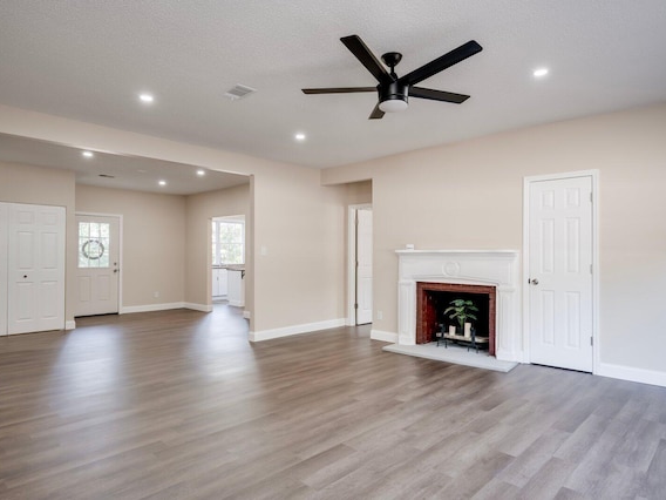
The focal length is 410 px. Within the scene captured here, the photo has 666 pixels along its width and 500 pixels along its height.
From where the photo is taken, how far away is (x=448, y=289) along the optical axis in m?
5.20

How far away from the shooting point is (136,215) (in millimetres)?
9100

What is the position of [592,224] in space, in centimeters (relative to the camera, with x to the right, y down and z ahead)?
(271, -26, 415)

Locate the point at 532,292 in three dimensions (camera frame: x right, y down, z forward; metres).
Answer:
(2.28, 0.49, 4.56)

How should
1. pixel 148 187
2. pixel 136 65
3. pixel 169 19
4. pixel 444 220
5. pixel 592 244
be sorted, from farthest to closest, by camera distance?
pixel 148 187
pixel 444 220
pixel 592 244
pixel 136 65
pixel 169 19

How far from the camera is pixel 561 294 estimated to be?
4.35 m

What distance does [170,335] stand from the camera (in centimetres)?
655

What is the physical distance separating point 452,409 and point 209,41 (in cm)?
331

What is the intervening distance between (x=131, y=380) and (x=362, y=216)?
4549 mm

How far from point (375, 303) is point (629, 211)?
3402 mm

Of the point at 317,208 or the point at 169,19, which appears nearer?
the point at 169,19

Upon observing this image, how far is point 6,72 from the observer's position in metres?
3.34

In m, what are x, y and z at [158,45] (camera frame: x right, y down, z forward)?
(-1.20, -1.42, 2.87)

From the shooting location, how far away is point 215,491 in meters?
2.20

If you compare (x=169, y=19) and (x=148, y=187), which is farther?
(x=148, y=187)

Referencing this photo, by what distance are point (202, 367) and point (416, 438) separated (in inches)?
107

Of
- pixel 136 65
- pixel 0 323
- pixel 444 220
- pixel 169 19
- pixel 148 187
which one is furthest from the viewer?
pixel 148 187

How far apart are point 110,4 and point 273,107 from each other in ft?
5.84

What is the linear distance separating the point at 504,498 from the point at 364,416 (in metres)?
1.27

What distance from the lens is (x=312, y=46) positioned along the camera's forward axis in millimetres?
2845

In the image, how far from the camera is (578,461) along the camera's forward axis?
2.44 metres

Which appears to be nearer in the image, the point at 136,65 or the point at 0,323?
the point at 136,65

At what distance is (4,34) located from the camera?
9.07 ft
